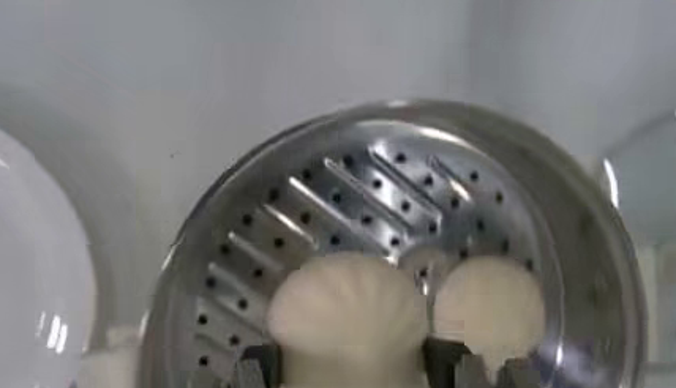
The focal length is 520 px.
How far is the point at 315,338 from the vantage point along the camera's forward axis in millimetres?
224

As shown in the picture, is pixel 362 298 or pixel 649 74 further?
pixel 649 74

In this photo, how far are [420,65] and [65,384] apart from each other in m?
0.422

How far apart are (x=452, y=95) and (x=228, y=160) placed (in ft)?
0.715

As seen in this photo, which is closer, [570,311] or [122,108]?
[570,311]

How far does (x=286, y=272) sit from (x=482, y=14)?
0.321m

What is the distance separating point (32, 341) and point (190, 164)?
20.3 cm

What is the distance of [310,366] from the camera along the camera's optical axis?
22.0 cm

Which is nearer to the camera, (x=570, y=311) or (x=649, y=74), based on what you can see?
(x=570, y=311)

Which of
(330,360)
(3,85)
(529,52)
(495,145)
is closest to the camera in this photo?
(330,360)

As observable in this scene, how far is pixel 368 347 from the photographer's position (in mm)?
220

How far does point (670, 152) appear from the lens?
554 mm

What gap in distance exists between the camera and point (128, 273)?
458mm

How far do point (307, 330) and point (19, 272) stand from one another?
0.328 metres

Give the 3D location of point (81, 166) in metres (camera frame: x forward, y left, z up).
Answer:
(0.445, 0.218, 0.023)

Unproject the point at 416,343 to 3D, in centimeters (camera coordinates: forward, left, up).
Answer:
(22.4, -3.4, -6.6)

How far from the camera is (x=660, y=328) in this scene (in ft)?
1.870

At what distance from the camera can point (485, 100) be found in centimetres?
50.8

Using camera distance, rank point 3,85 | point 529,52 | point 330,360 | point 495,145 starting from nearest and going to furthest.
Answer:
1. point 330,360
2. point 495,145
3. point 3,85
4. point 529,52

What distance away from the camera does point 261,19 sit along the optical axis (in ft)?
1.520

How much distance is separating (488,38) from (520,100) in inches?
2.61

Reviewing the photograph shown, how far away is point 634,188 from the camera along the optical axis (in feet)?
1.802

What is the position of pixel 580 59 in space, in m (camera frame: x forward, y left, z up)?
(0.523, -0.239, 0.132)
